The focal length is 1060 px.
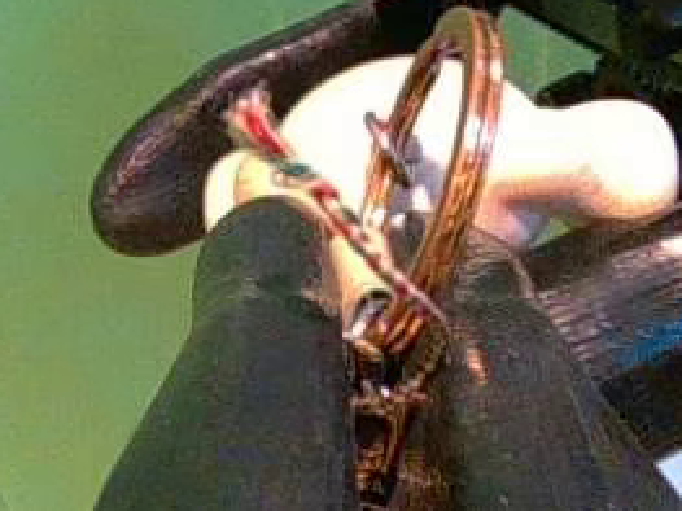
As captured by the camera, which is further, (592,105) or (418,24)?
(418,24)

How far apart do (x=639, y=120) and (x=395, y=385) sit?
50 millimetres

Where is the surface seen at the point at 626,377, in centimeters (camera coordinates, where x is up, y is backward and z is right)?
(-1.2, -11.0, 2.9)

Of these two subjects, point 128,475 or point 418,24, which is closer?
point 128,475

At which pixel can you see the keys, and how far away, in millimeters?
[429,175], 102 millimeters

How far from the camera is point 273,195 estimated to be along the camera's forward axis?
97mm

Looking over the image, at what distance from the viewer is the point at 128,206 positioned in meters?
0.159

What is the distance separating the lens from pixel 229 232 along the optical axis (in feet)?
0.299

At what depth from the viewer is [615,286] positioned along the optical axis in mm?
112

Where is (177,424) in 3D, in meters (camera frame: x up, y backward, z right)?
(-0.011, -0.070, -0.011)

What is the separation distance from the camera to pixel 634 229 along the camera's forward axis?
0.116 m

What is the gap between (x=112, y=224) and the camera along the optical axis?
16.1 centimetres

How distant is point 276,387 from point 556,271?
49mm

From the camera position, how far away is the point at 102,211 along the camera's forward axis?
163 mm

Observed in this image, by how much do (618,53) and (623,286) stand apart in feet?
0.110

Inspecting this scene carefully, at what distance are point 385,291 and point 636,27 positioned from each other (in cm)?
5.5

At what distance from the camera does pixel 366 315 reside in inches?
3.40
